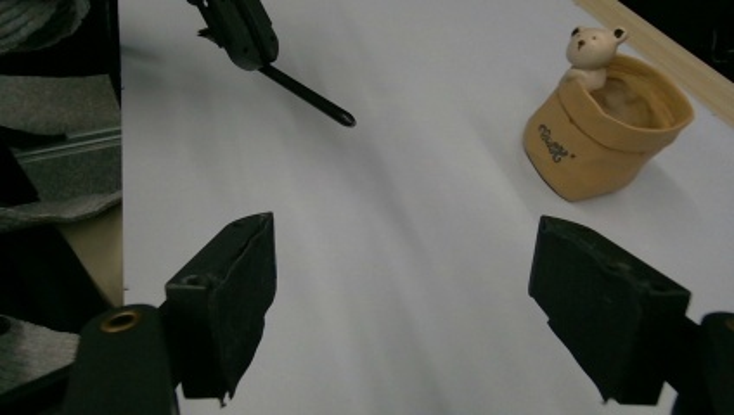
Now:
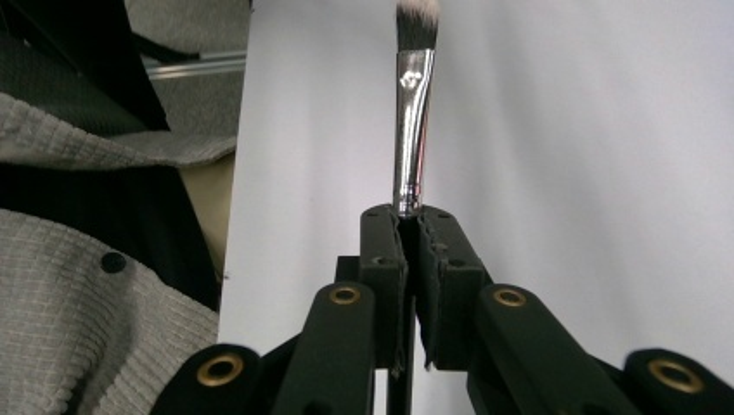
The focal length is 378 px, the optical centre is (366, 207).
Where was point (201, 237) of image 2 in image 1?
[93, 288]
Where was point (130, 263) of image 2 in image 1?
[16, 324]
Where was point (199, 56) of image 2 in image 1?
[66, 136]
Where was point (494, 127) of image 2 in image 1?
[324, 146]
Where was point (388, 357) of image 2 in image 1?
on the gripper
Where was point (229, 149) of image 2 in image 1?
[114, 201]
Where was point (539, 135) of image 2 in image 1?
[355, 148]
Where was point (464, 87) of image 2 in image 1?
[300, 122]
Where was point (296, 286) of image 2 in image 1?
hidden
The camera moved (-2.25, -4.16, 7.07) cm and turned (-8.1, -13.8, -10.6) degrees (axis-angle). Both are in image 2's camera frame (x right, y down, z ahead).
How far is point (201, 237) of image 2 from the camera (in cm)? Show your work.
In image 1: (93, 288)
Lens distortion: small
Corrected for the turn = (93, 288) rotated by (8.1, 13.8, 10.6) degrees = (211, 190)
Shift in y = 190 − 237 = -47 px
Pixels from centre = 190 − 207 = -17 px
Depth = (focal length × move down − pixels from centre × move ahead) ÷ shift = (378 × (-4.16) − (-17) × 7.07) ÷ (-47) = (-1572.48 − (-120.19)) ÷ (-47) = -1452.29 ÷ (-47) = 30.9 cm
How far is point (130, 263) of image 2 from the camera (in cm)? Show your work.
In image 1: (16, 324)
Lens distortion: small
Corrected for the turn = (16, 324) rotated by (8.1, 13.8, 10.6) degrees = (153, 207)
Shift in y = 207 − 263 = -56 px
Pixels from centre = 207 − 207 = 0 px
Depth = (focal length × move down − pixels from centre × move ahead) ÷ shift = (378 × (-4.16) − 0 × 7.07) ÷ (-56) = (-1572.48 − 0) ÷ (-56) = -1572.48 ÷ (-56) = 28.1 cm
